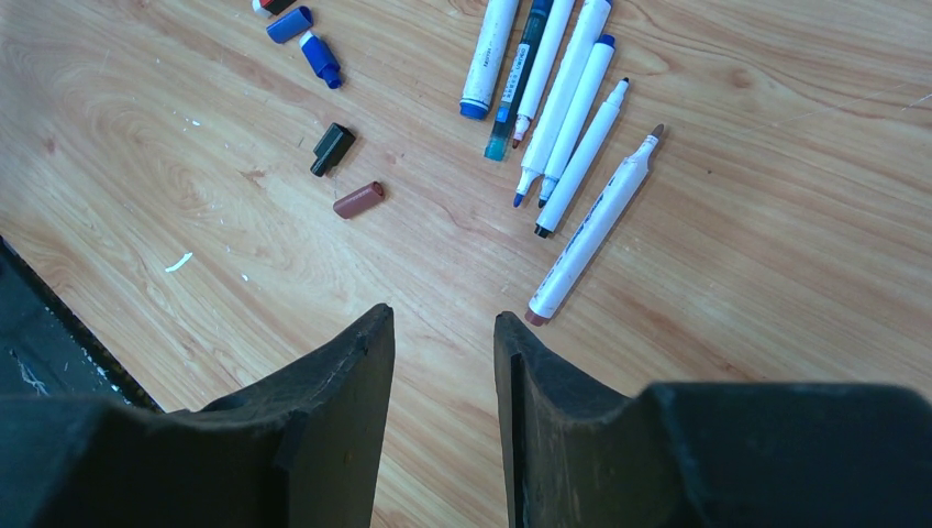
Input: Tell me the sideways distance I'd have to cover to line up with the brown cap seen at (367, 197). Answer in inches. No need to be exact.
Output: 2 inches to the left
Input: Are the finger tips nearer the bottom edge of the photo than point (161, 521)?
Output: no
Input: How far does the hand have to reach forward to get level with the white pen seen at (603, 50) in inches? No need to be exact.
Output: 5 inches
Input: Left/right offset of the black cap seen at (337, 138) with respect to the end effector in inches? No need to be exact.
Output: 3 inches to the left
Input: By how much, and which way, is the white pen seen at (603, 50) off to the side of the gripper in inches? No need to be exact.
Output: 3 inches to the right
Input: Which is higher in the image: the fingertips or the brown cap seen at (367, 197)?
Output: the brown cap seen at (367, 197)
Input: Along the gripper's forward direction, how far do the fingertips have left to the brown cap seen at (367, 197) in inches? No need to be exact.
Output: 5 inches
